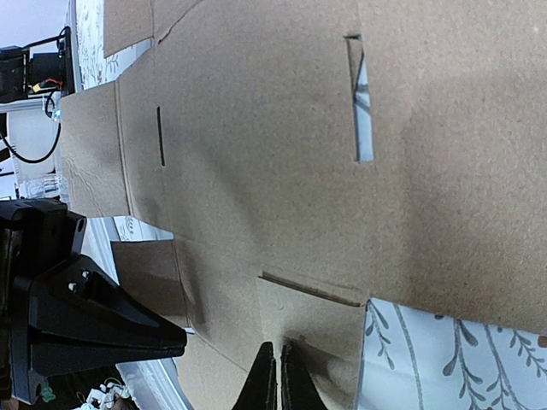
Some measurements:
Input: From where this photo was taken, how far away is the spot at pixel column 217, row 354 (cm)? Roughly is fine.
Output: around 14cm
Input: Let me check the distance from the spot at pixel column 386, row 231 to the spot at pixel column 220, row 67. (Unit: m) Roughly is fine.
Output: around 0.08m
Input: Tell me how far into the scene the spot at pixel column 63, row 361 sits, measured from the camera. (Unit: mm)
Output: around 95mm
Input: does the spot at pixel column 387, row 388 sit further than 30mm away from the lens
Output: yes
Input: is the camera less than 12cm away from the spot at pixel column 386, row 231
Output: yes
